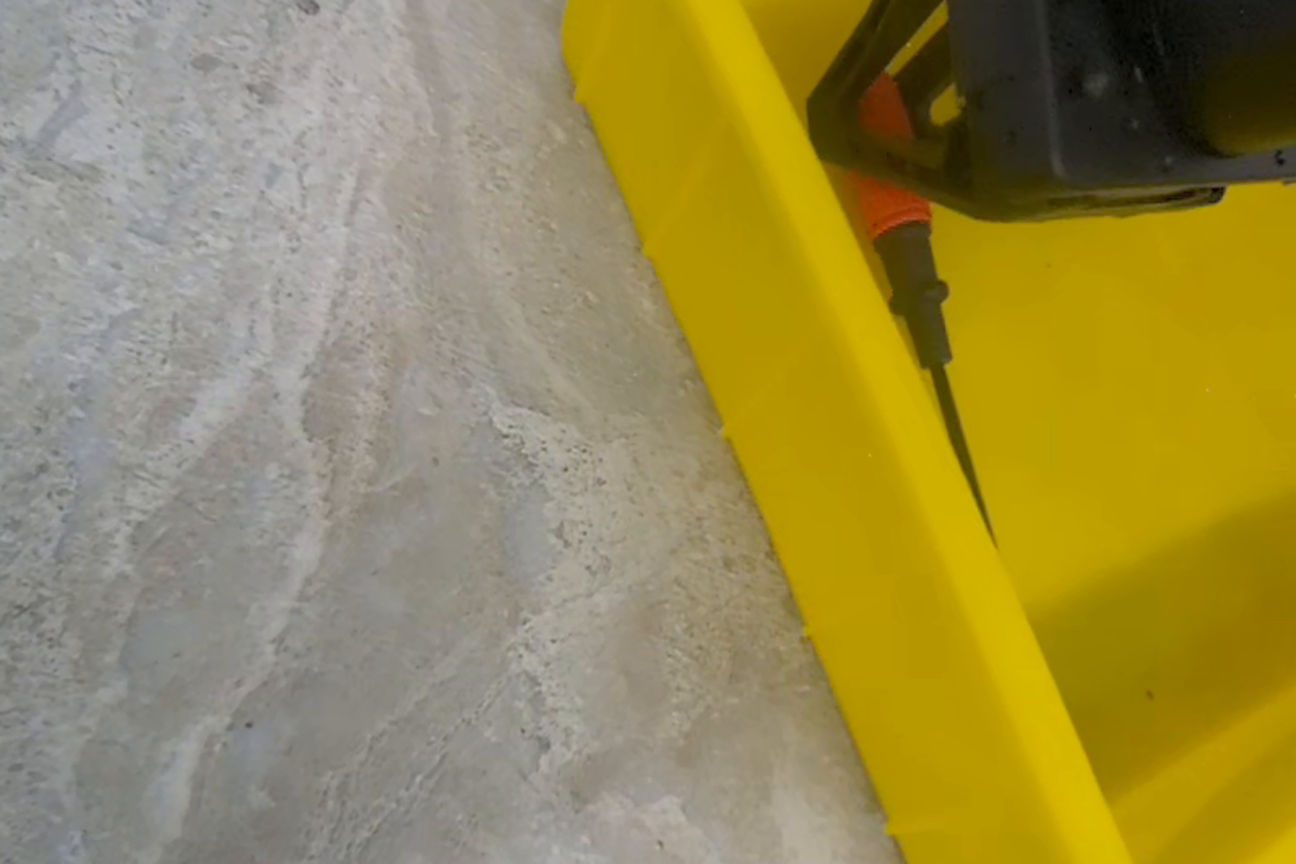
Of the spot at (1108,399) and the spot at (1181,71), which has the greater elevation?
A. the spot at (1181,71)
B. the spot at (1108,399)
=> A. the spot at (1181,71)
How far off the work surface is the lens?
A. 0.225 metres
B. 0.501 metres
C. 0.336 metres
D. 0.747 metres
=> A. 0.225 metres
